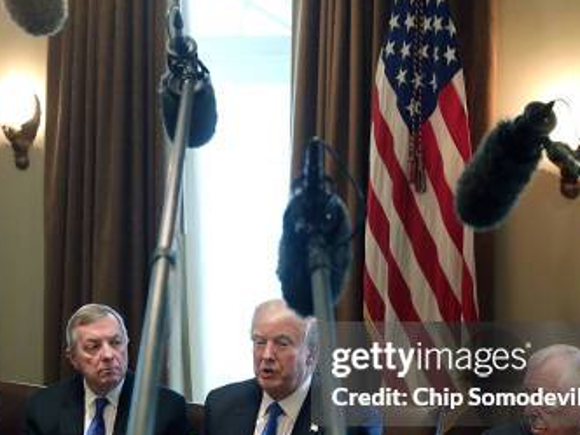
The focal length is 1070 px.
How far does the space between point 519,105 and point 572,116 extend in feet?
0.81

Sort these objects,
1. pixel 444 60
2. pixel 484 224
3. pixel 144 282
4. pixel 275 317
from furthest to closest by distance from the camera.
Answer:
pixel 144 282 → pixel 444 60 → pixel 275 317 → pixel 484 224

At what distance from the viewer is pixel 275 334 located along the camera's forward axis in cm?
322

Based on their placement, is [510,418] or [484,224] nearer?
[484,224]

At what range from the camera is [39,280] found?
5466 millimetres

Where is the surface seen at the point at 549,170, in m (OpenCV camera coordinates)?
(1.06, -0.19, 4.48)

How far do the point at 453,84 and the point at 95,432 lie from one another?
1.93 meters

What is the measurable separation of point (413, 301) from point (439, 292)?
0.11m

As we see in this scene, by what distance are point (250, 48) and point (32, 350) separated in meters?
1.92

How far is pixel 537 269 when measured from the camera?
14.9 ft

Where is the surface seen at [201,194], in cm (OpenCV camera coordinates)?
(-43, -11, 524)

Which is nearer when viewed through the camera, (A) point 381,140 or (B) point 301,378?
(B) point 301,378

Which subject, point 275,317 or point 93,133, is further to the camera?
point 93,133

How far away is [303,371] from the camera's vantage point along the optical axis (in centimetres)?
327

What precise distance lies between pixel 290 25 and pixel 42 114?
1.32 m

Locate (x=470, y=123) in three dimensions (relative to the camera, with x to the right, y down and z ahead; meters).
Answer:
(0.75, -0.39, 4.52)

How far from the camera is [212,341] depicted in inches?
211

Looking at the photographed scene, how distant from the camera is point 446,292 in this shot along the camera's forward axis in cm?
421

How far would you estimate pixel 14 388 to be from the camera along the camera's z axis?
390 cm

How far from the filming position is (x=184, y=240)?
509 cm

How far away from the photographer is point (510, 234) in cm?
456

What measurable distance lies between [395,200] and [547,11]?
1017 millimetres

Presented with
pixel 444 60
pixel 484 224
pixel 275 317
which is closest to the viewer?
pixel 484 224
